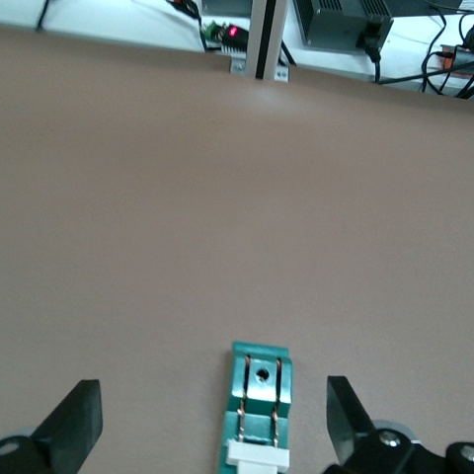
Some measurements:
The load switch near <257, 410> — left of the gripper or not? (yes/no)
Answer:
No.
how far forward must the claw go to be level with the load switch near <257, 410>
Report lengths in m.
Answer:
Approximately 0.080m.
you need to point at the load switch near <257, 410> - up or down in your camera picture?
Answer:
Down.
